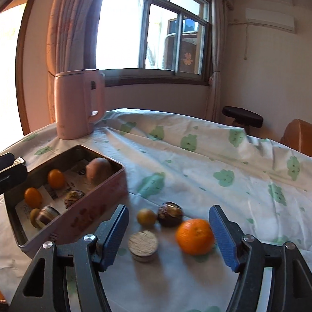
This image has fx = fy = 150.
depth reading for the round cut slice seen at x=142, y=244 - 14.0cm
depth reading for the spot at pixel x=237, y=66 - 185.4cm
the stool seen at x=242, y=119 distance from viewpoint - 168.3cm
